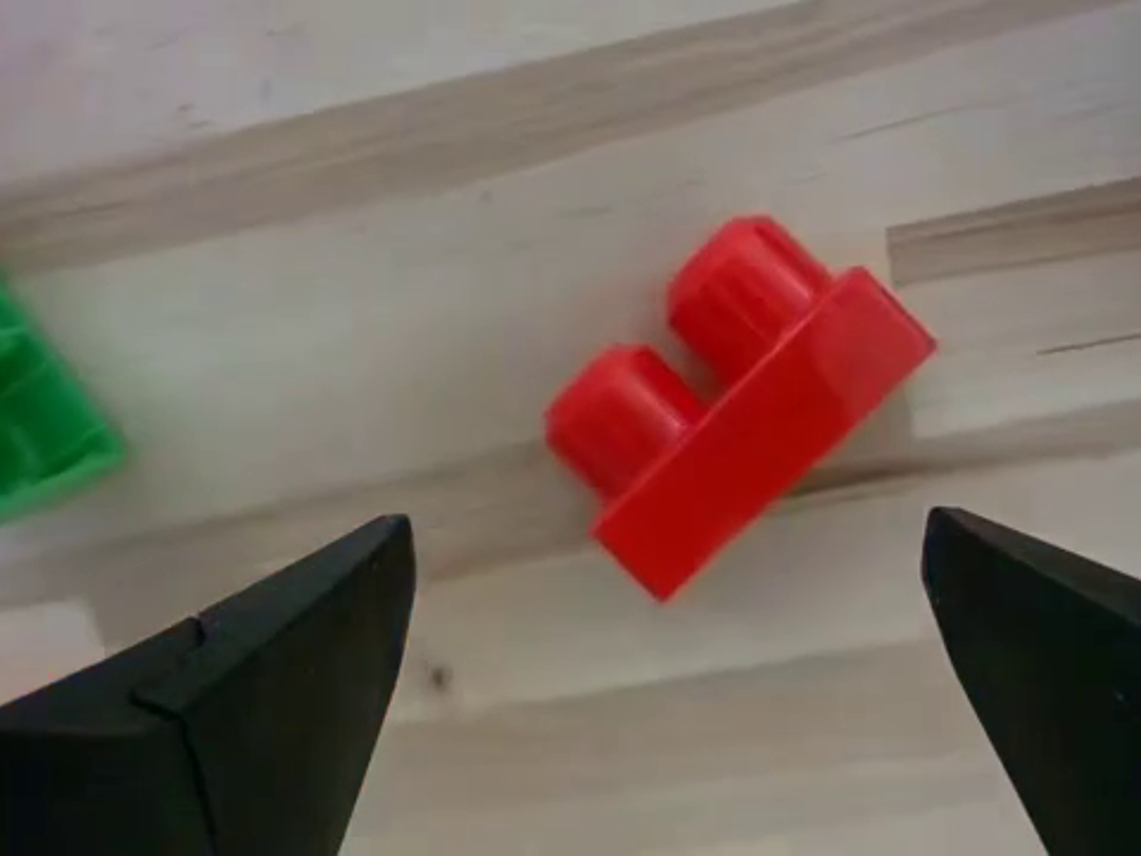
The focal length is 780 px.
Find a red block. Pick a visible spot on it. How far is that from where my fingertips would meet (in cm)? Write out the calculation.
Where the fingertips would meet: pixel (690, 555), depth ≈ 10.9 cm
Red block: pixel (804, 336), depth ≈ 12.5 cm
Ahead = object depth - fingertip depth = 12.5 - 10.9 = 1.6 cm
Right of the fingertips ≈ 2.0 cm
Down from the fingertips ≈ -3.2 cm
Distance = √(ahead² + right² + down²) = √(1.6² + 2.0² + (-3.2)²) = 4.1 cm
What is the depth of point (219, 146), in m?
0.153
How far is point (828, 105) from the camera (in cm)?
14.9
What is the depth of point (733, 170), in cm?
15.2
